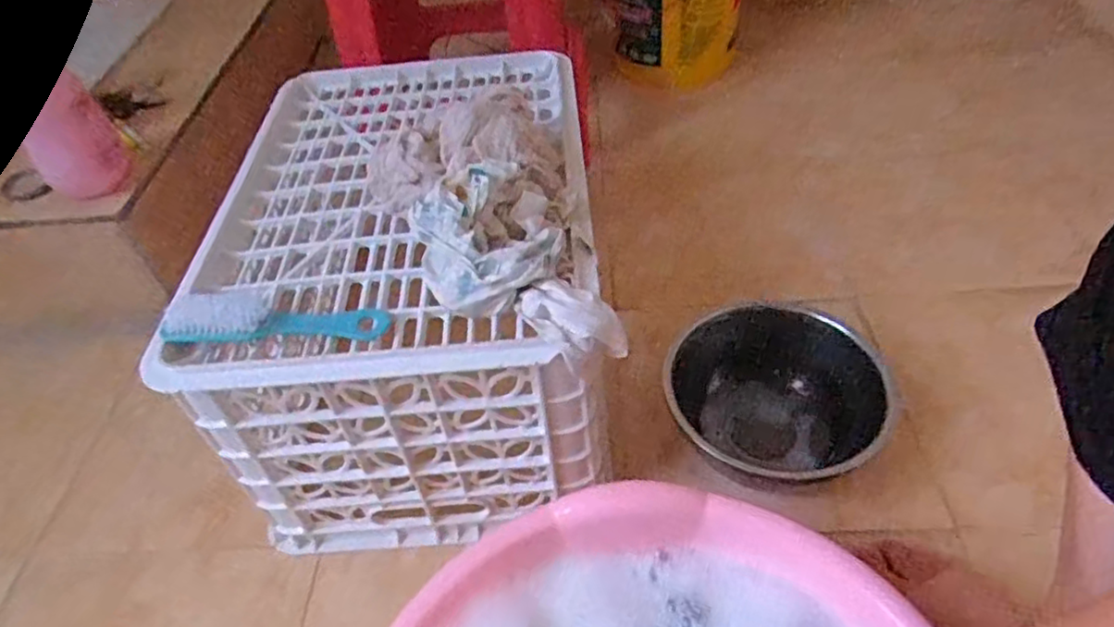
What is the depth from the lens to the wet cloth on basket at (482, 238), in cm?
52.6
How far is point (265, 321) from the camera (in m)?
0.483
